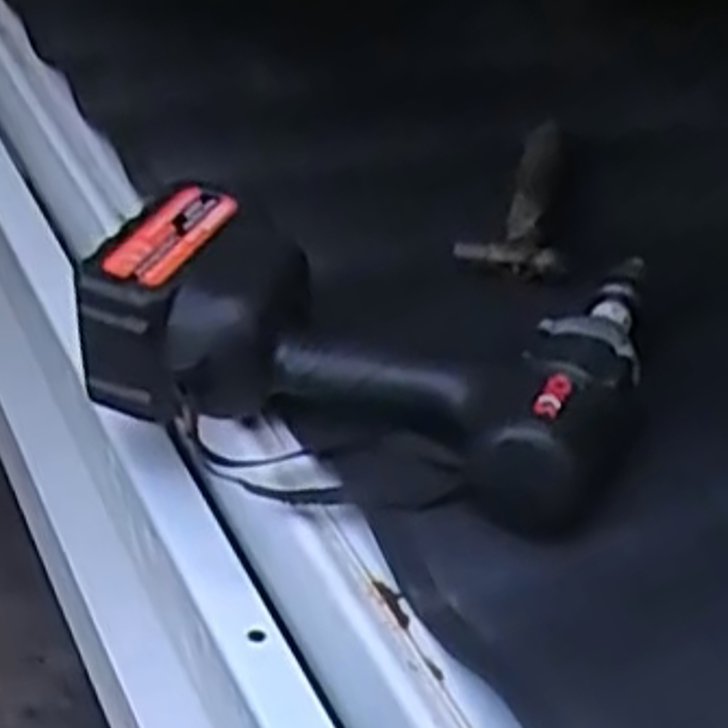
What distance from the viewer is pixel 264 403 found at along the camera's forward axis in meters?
0.593

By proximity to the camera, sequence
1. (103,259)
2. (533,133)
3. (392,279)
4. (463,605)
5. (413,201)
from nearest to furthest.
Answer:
1. (463,605)
2. (103,259)
3. (392,279)
4. (533,133)
5. (413,201)

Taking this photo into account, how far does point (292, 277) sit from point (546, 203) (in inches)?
8.12

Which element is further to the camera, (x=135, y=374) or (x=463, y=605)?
(x=135, y=374)

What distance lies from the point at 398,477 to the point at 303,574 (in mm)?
64

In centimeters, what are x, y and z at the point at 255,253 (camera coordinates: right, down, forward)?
(-5.1, -5.1, 59.6)

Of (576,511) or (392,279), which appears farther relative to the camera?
(392,279)

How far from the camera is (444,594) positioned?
1.675 ft

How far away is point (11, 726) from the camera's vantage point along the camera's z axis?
127.6cm

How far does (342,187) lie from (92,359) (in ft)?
1.040

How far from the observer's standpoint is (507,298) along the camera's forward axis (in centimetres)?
71.1

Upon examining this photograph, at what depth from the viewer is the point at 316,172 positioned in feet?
2.783

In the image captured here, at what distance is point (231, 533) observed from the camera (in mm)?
559

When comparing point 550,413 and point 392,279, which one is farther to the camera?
point 392,279

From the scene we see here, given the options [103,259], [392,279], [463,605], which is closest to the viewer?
[463,605]

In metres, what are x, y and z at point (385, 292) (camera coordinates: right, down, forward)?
(0.013, -0.041, 0.728)

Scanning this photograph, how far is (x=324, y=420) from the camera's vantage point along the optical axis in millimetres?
583

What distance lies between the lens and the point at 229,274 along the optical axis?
0.586 metres

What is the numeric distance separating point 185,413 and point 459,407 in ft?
0.413

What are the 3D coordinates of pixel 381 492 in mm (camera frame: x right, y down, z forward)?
(8, 56, 541)

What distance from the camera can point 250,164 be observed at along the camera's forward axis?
2.762ft

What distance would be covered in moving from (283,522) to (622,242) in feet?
0.940

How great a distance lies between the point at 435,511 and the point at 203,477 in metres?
0.107
